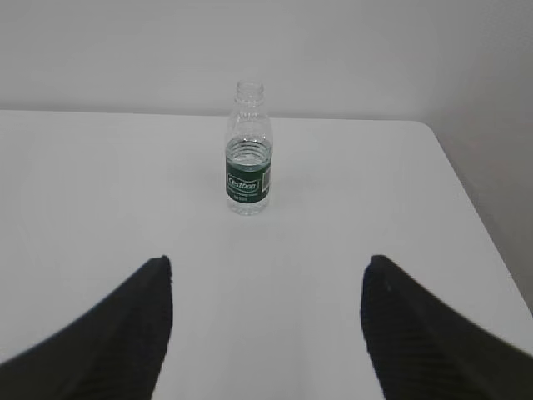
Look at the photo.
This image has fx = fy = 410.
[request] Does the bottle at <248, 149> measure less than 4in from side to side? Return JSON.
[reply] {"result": true}
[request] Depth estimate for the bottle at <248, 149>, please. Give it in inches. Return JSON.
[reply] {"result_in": 19.0}
